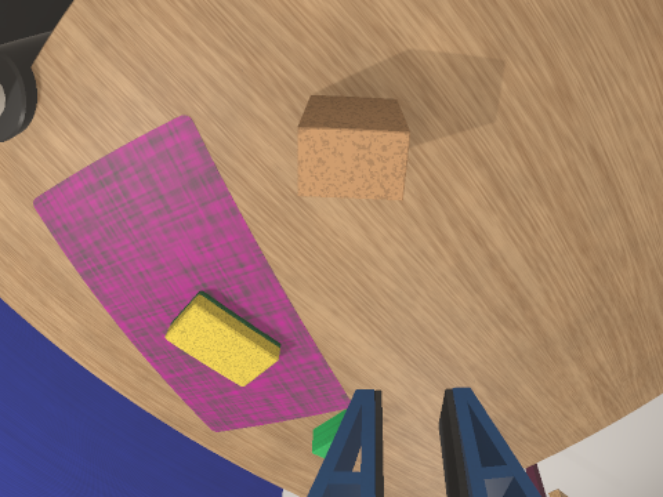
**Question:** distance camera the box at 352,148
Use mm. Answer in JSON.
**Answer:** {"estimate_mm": 255}

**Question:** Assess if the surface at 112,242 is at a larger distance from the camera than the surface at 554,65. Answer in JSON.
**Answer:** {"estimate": true}

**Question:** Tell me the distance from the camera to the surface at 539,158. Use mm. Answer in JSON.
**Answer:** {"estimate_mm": 340}

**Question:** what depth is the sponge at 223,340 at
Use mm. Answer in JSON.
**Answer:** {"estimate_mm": 432}

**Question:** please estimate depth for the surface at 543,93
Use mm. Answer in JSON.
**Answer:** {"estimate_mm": 309}

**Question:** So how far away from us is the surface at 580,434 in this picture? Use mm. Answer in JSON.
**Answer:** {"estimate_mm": 568}

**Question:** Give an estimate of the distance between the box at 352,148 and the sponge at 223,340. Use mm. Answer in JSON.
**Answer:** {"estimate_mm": 264}

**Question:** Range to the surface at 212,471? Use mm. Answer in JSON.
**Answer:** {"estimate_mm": 890}

